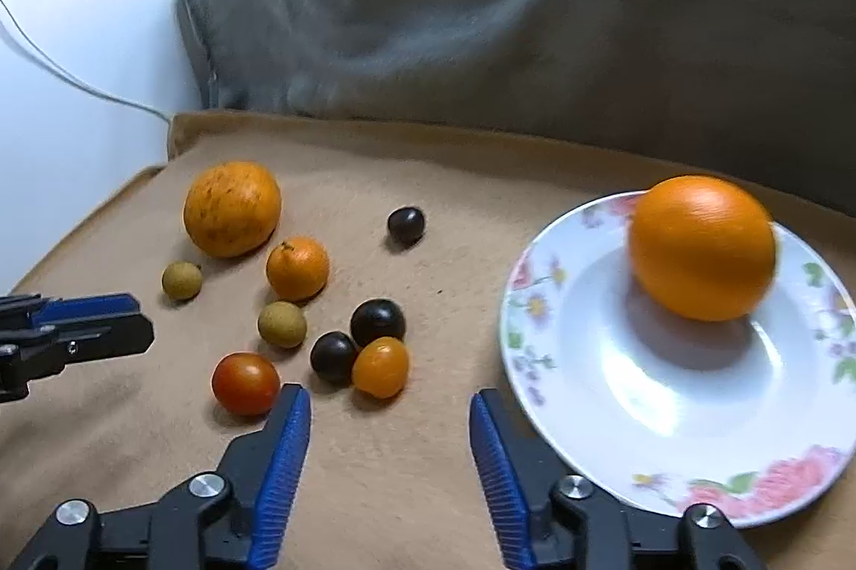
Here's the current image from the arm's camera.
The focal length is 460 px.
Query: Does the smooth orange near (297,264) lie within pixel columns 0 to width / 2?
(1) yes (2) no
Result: 1
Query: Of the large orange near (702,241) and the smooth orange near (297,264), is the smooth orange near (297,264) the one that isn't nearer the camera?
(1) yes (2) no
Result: 1
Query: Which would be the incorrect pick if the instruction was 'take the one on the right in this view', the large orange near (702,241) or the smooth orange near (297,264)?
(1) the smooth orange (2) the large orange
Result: 1
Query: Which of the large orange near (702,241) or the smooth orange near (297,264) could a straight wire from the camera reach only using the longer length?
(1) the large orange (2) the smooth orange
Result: 2
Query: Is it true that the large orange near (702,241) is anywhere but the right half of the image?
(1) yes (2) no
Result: 2
